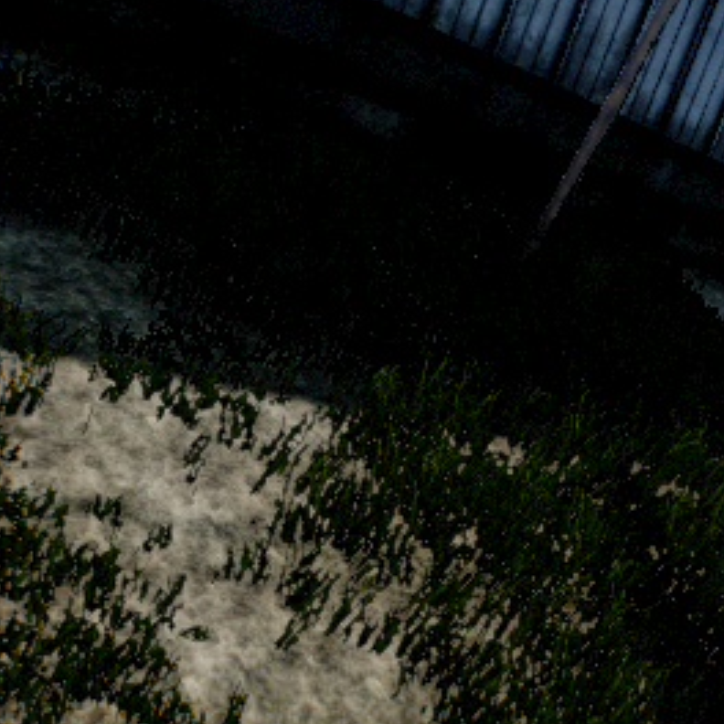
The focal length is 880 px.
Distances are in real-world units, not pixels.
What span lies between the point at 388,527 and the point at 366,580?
912 mm

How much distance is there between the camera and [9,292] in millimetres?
6589

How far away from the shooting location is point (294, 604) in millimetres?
5075

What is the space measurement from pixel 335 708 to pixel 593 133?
844 cm

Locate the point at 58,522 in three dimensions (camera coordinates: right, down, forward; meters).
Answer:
(-1.52, 0.79, 4.87)

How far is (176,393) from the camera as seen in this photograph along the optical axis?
248 inches

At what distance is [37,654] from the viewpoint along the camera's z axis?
4003 mm

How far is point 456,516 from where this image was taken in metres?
6.30

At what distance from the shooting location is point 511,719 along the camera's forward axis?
4717mm

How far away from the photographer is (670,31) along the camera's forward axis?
16.4m

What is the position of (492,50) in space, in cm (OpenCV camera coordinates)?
(240, -567, 1514)

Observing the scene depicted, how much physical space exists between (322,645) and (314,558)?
0.46 meters

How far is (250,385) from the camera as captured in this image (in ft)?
22.4

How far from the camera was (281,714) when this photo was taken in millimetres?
4515

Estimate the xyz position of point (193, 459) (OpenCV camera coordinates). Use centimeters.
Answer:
(-97, 54, 552)

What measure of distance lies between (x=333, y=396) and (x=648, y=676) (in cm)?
304
